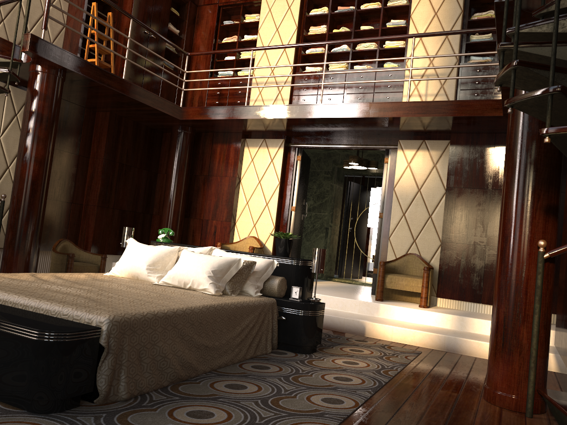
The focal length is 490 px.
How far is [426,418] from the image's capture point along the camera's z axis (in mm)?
2381

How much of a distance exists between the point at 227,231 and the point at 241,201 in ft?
1.46

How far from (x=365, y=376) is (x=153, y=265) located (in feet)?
5.36

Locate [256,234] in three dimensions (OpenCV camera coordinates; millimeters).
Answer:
(-362, 296, 6491)

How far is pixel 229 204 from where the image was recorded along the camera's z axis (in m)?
6.60

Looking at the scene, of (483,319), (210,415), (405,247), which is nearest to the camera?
(210,415)

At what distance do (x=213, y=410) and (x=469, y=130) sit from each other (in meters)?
4.27

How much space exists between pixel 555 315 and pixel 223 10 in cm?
592

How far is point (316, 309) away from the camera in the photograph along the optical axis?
11.5ft

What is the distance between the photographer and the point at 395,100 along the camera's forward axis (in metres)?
5.95

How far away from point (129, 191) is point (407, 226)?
370 centimetres

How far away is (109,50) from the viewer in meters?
5.22

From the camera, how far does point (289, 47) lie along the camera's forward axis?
18.9 ft

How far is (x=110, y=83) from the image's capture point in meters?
5.21

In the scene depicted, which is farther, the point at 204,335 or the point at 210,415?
the point at 204,335

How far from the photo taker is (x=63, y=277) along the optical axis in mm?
3275

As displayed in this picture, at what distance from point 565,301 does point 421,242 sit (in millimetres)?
2688

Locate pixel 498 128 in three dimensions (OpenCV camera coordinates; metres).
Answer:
(2.22, -0.87, 5.08)

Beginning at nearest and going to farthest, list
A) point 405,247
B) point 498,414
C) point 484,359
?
point 498,414
point 484,359
point 405,247

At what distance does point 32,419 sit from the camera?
1831 mm

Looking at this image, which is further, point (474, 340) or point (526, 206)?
point (474, 340)

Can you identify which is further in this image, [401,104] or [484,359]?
[401,104]

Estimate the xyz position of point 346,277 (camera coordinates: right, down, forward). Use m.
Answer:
(1.02, 1.04, 7.88)
